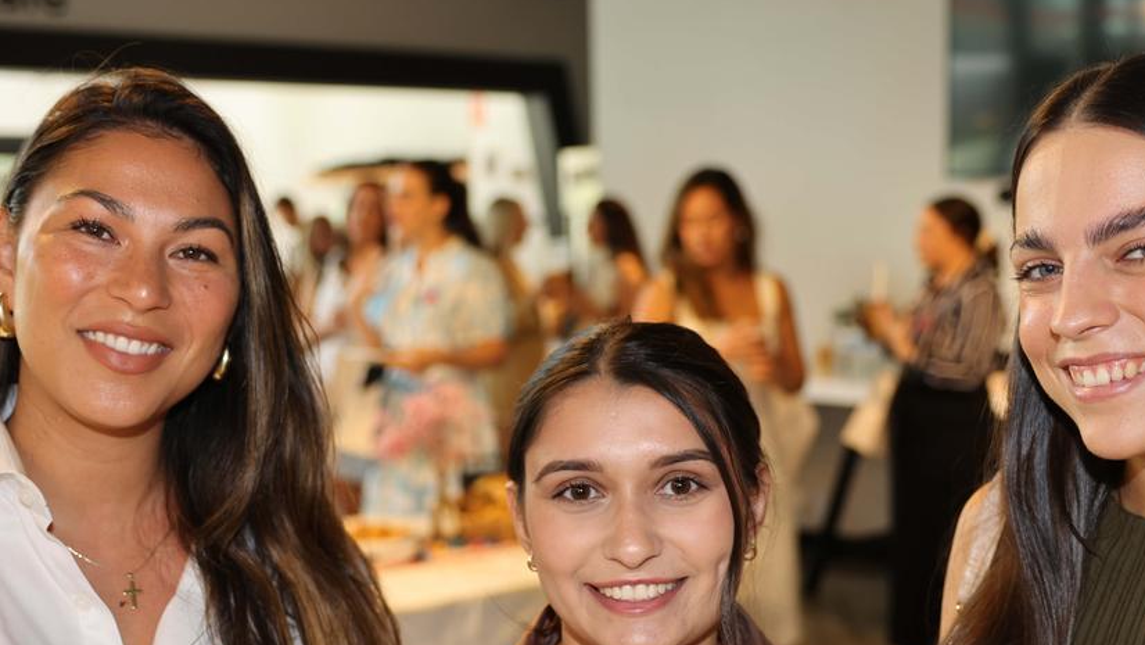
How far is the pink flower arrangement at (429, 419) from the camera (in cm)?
364.1
